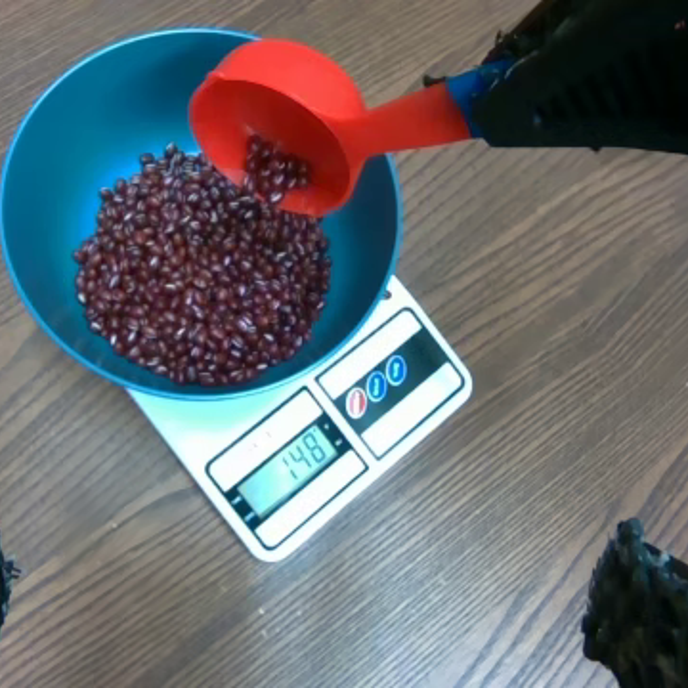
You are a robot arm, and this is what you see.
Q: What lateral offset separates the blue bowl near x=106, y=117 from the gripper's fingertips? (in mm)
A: Close to 97 mm to the left.
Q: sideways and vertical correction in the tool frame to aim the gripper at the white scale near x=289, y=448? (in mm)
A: Go 10 mm to the left and 118 mm down.
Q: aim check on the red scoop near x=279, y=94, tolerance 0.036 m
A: No
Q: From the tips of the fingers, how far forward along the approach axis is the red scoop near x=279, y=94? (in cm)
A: 14.7 cm more.
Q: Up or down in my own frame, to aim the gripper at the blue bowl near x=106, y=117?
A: To aim directly at the blue bowl near x=106, y=117, the end effector must shift, in its own frame, up.
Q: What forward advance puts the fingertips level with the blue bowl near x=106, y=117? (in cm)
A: The blue bowl near x=106, y=117: 24.1 cm.
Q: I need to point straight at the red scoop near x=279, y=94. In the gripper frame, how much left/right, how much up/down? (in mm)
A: To line the gripper up with the red scoop near x=279, y=94 in its own frame, it should move 9 mm to the left and 57 mm up.
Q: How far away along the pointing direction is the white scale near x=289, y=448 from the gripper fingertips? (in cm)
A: Looks like 19.6 cm.
